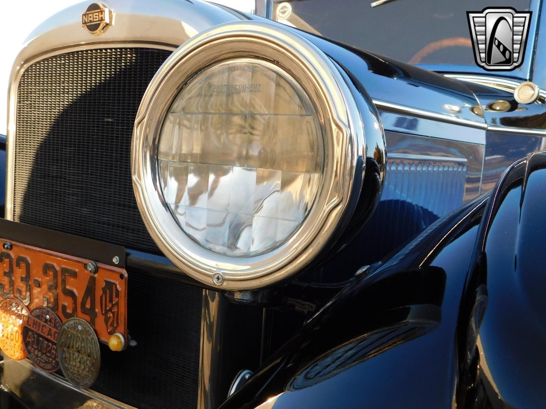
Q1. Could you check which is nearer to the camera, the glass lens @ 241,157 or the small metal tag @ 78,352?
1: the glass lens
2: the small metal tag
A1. 1: the glass lens

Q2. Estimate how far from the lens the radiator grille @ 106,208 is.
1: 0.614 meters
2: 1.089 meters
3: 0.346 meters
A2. 2: 1.089 meters

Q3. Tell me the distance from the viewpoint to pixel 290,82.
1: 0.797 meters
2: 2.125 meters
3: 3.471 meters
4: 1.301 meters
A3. 1: 0.797 meters

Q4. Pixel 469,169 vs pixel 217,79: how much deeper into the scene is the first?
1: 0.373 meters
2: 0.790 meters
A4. 1: 0.373 meters

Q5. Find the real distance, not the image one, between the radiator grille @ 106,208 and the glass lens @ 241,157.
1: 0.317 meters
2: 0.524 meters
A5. 1: 0.317 meters

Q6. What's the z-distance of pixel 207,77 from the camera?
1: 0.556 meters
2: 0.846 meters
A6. 2: 0.846 meters

